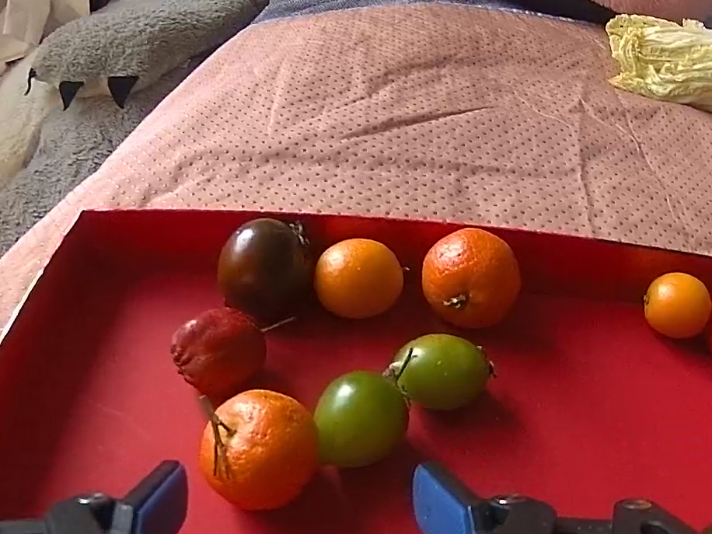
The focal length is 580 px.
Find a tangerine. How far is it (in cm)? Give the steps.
Pixel: (259, 445)
Edge pixels: (258, 389), (258, 510)
Apparent size = 510 - 389 = 121 px
True size: about 3.8 cm
Depth = focal length * true size / apparent size = 580 * 3.8 / 121 = 18.2 cm
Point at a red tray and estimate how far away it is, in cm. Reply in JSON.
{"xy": [595, 410], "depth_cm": 20.9}
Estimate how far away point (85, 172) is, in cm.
67.5
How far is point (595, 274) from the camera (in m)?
0.240
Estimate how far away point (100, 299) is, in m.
0.254
